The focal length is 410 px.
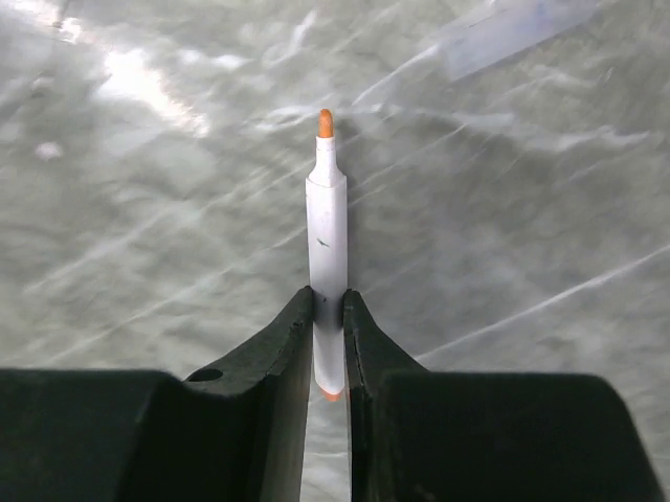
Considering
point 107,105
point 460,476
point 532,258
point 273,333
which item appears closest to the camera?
point 460,476

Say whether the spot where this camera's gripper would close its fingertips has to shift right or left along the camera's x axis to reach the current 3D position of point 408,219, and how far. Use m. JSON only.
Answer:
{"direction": "right", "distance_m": 0.028}

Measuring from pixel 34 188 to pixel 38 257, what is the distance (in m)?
0.03

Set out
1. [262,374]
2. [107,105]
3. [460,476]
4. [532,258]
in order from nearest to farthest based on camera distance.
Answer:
[460,476] → [262,374] → [107,105] → [532,258]

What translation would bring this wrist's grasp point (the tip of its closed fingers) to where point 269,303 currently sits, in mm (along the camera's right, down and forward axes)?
(-23, 3, 10)

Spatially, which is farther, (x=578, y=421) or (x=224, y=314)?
(x=224, y=314)

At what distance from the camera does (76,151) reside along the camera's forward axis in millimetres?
130

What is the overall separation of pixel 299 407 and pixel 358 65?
0.316ft

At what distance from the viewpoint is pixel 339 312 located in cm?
14.7

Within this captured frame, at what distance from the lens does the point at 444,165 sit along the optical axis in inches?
5.31

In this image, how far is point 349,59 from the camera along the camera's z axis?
4.71 inches

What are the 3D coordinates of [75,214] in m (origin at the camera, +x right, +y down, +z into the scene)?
(-0.092, -0.012, 0.140)

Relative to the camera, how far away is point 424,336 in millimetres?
168

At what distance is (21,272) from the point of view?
5.92 inches

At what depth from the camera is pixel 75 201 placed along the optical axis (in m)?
0.14

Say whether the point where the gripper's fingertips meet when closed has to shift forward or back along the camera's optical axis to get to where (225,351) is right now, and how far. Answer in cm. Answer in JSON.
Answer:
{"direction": "forward", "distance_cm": 2.0}

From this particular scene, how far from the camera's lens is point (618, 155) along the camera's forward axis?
13.4 centimetres

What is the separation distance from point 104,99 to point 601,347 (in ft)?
0.68

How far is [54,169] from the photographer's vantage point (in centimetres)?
13.3

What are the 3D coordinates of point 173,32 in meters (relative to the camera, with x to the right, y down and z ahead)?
(-0.048, -0.061, 0.116)

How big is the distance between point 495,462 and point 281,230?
0.397 ft

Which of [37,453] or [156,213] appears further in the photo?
[156,213]

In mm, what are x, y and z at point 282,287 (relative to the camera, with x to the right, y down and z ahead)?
(-23, 14, 155)

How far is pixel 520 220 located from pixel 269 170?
8.8cm

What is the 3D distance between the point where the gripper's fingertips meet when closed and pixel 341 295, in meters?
0.007

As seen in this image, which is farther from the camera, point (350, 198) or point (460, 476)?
point (350, 198)

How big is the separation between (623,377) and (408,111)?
0.504ft
